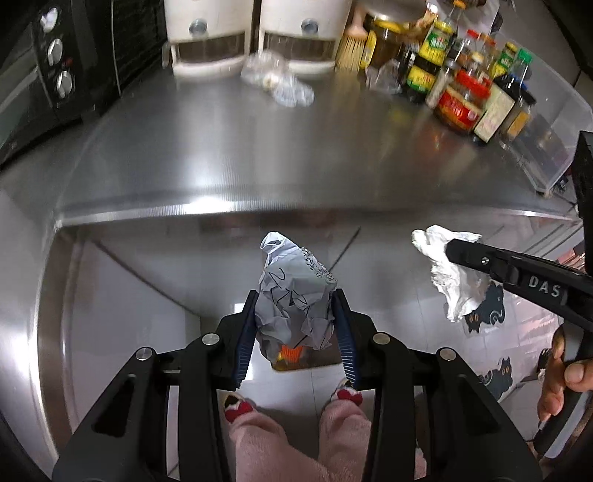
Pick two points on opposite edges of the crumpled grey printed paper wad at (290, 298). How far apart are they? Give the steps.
Actual size ~ 3.5 cm
Endpoints: (259, 296), (330, 302)
Size in pixels = sqrt((330 - 259)**2 + (302 - 296)**2) = 71 px
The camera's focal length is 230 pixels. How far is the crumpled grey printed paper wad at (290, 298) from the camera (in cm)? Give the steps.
Distance from the camera = focal length * actual size / size in pixels = 230 * 3.5 / 71 = 11.3 cm
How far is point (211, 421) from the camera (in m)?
0.041
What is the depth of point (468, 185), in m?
0.239
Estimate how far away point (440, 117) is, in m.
0.314
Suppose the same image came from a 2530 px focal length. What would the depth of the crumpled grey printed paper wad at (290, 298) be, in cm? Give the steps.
Distance from the camera = focal length * actual size / size in pixels = 2530 * 3.5 / 71 = 124.7 cm
